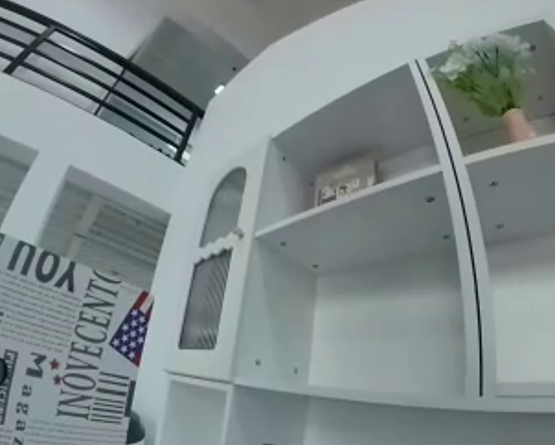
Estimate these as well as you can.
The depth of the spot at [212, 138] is 199 cm.
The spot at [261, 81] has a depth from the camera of 183 cm.
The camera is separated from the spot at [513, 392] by 19 cm.
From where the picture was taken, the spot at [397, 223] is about 50 cm away.
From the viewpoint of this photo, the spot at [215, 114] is 226 cm away.
